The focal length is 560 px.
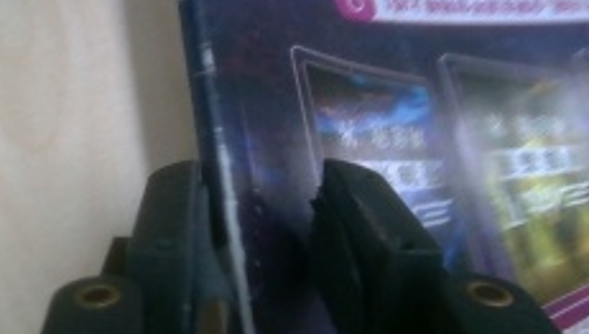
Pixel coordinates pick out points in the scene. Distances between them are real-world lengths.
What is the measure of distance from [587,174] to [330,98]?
0.259 ft

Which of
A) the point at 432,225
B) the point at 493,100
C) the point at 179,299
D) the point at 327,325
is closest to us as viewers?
the point at 179,299

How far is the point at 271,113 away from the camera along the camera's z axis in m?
0.104

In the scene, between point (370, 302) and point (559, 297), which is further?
point (559, 297)

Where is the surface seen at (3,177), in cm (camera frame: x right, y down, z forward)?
(-6.1, 0.2, 10.8)

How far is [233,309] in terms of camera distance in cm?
9.1

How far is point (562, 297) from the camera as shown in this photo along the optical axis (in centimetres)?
13.2

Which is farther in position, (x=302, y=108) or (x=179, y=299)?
(x=302, y=108)

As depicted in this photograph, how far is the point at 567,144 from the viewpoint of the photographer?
15.4 centimetres

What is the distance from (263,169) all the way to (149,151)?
3.5 centimetres

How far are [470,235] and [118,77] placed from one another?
0.277ft

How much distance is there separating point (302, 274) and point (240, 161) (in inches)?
0.87

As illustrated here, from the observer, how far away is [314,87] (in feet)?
0.373

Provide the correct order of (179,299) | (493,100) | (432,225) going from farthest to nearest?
(493,100) → (432,225) → (179,299)

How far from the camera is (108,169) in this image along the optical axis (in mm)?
116

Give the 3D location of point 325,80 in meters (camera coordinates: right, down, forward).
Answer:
(0.006, -0.018, 0.116)

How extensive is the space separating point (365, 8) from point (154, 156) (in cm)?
6.0

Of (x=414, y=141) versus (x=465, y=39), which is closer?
(x=414, y=141)

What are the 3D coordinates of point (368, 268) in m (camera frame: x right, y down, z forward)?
(0.010, 0.014, 0.077)

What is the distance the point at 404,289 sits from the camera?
7.4 cm

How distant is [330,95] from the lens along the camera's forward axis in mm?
116

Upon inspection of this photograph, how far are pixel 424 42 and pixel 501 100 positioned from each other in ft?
0.082

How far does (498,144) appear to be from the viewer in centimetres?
14.0
